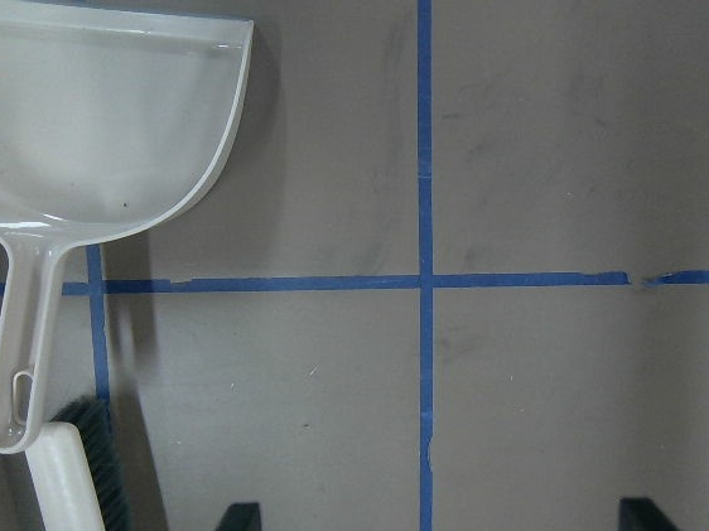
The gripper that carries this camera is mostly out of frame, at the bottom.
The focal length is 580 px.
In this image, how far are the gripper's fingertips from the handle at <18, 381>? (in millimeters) approx. 319 mm
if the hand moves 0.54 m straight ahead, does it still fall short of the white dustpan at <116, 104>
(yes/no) no
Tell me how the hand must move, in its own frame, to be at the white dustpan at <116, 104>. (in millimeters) left: 212 mm, then up: 176 mm, then forward: 275 mm
